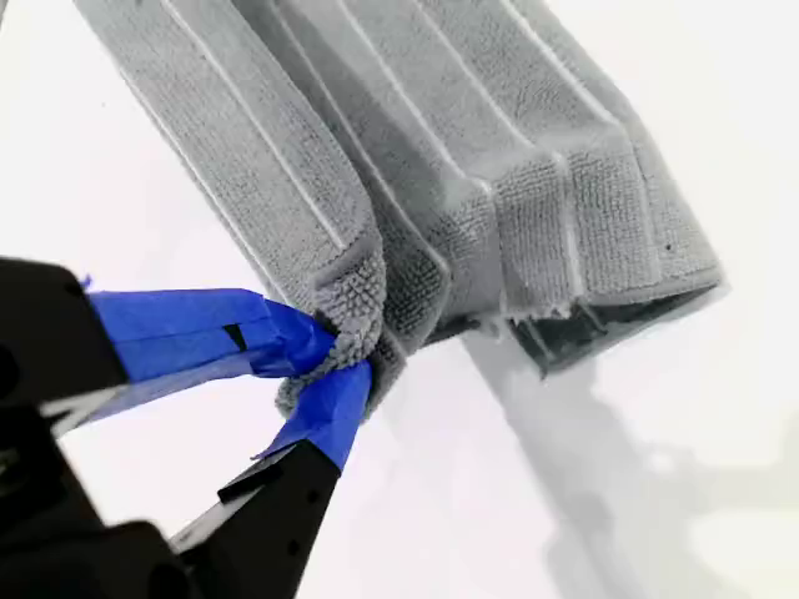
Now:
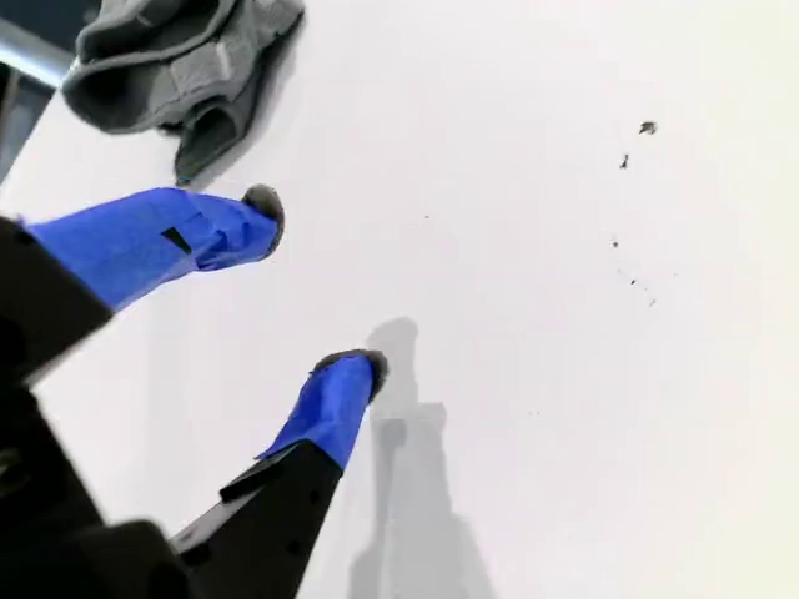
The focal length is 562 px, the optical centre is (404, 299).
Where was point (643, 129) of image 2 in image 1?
out of view
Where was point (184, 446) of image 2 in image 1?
[639, 501]
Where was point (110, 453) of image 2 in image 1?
[503, 506]
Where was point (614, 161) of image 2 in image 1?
out of view
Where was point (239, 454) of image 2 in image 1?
[747, 510]
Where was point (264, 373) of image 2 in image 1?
[746, 434]
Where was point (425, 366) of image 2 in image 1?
out of view
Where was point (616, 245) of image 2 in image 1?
out of view
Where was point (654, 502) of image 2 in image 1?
out of view
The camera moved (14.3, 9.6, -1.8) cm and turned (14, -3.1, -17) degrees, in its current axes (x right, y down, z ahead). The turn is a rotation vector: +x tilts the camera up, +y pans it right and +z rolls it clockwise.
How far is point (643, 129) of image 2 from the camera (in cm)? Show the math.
Match in image 1: out of view, so can't triangulate
Depth ≈ 11.3 cm
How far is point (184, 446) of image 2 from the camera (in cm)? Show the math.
Match in image 1: (639, 501)
Lens distortion: small
Without the rotation = (639, 501) rotated by (-14, 3.1, 17) degrees = (609, 761)
Shift in x = 609 − 184 = 425 px
Pixels from centre = 609 − 404 = 205 px
Depth = (focal length × move right − pixels from centre × move ahead) ÷ shift = (562 × 14.3 − 205 × (-1.8)) ÷ 425 = (8036.6 − (-369)) ÷ 425 = 8405.6 ÷ 425 = 19.8 cm
